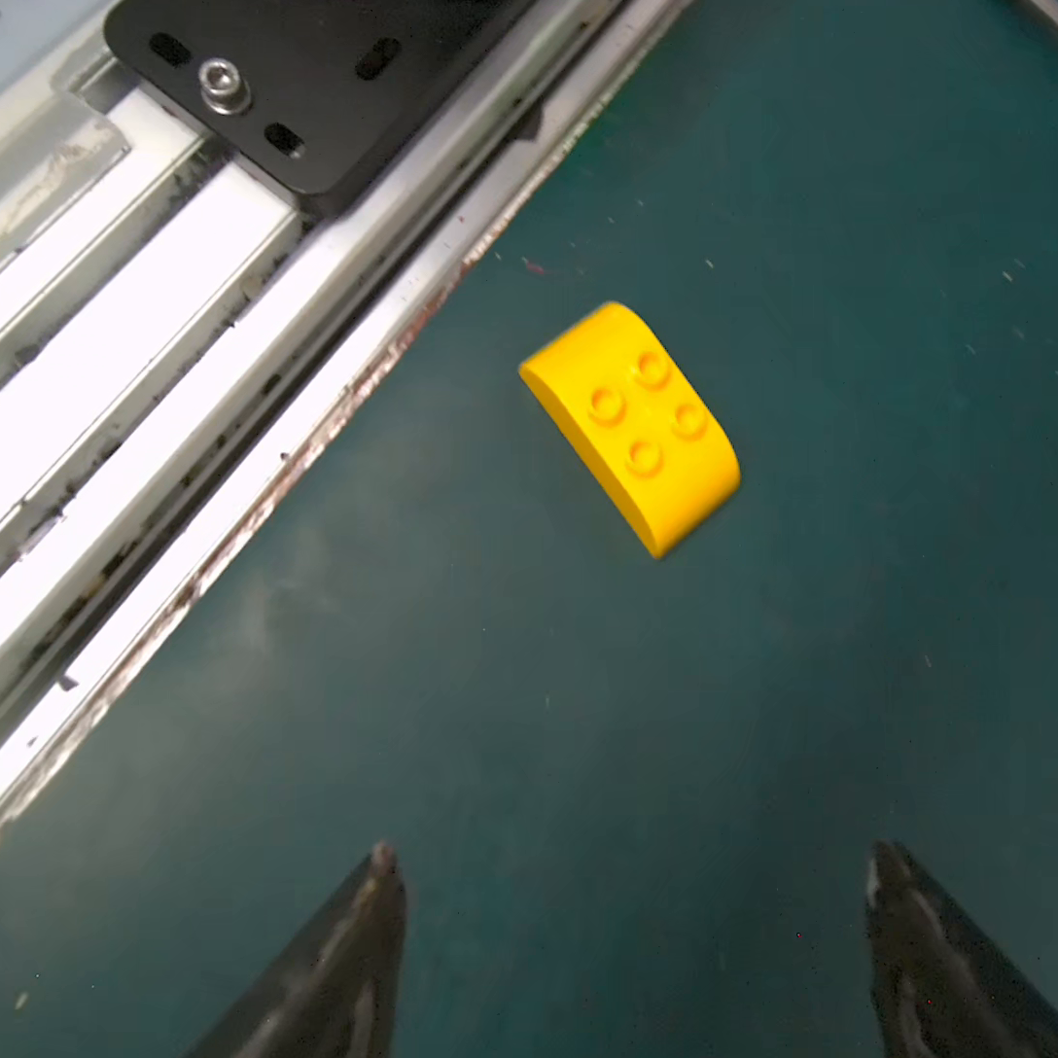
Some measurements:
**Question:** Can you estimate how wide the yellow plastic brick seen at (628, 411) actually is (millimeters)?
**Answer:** About 37 mm.

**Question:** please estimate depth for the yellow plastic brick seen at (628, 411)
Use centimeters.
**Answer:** About 18.5 cm from the camera.

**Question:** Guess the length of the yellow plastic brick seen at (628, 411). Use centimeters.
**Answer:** It's 6.3 cm long.

